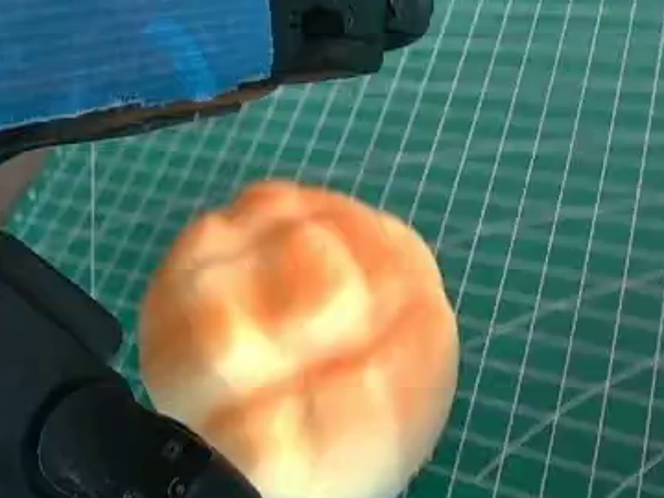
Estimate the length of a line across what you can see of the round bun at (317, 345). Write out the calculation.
True size ≈ 7.2 cm
Edge pixels: (183, 231), (434, 445)
Size in the image = √((434 − 183)² + (445 − 231)²) = 330 px
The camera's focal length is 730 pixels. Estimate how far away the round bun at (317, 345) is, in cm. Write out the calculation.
Distance = focal length × true size / size in the image = 730 × 7.2 / 330 = 15.9 cm
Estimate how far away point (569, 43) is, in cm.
22.6
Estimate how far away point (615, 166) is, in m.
0.20
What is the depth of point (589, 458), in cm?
16.1
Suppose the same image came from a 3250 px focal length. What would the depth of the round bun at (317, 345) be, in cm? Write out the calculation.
Distance = focal length × true size / size in the image = 3250 × 7.2 / 330 = 70.9 cm
